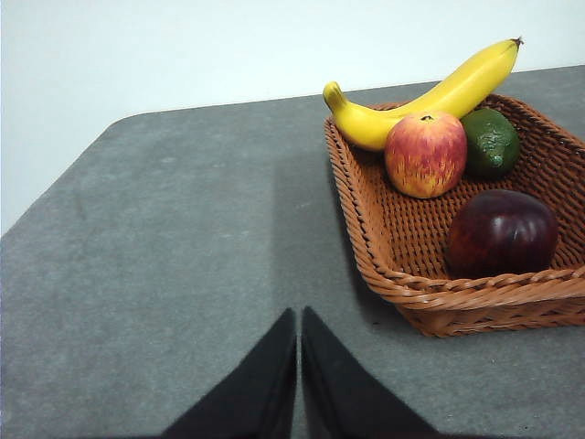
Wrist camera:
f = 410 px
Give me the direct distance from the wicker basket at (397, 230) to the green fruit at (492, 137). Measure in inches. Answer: 4.7 in
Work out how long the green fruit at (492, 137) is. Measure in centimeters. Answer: 6.8 cm
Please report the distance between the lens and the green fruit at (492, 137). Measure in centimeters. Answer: 35.8 cm
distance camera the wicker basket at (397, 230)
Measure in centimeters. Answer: 33.6 cm
